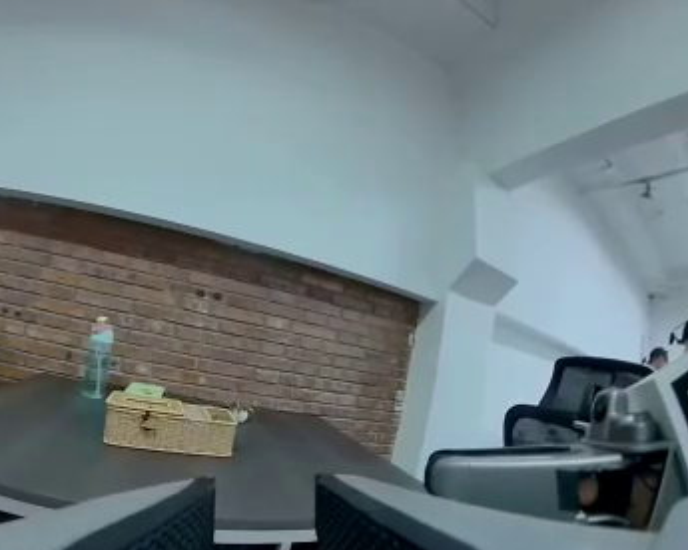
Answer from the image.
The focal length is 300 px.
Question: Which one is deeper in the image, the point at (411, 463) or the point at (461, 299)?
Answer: The point at (461, 299)

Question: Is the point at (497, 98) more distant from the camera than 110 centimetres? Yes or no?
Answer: Yes

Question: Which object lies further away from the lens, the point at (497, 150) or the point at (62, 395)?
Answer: The point at (497, 150)

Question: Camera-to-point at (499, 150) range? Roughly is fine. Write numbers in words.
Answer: One hundred seventy-one centimetres

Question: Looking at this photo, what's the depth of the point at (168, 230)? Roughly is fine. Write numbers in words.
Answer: One hundred thirteen centimetres

